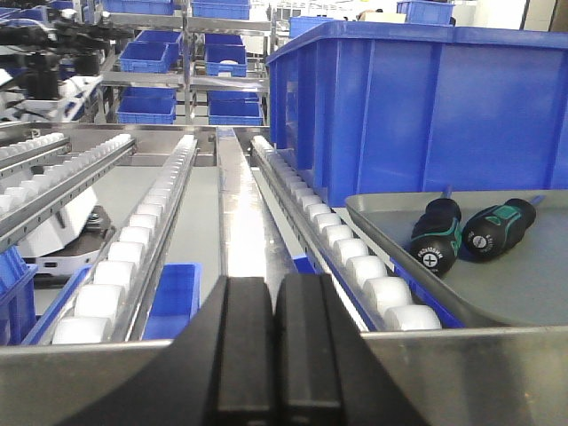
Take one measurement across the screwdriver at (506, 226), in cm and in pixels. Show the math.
Actual size ≈ 2.9 cm
Endpoints: (495, 205), (516, 243)
Size in the image = √((516 - 495)² + (243 - 205)²) = 43 px
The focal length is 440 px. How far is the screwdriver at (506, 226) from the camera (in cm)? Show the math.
Depth = focal length × actual size / size in the image = 440 × 2.9 / 43 = 29.7 cm
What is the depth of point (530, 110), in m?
0.427
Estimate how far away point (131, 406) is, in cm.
6.3
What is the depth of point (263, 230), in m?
0.330
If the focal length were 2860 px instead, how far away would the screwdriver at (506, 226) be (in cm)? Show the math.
Depth = focal length × actual size / size in the image = 2860 × 2.9 / 43 = 192.9 cm
